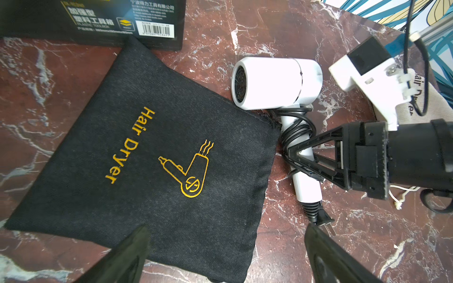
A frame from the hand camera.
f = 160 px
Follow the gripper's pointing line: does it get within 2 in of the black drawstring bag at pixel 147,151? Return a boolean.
false
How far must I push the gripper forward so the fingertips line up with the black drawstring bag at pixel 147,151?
approx. 10.1 cm
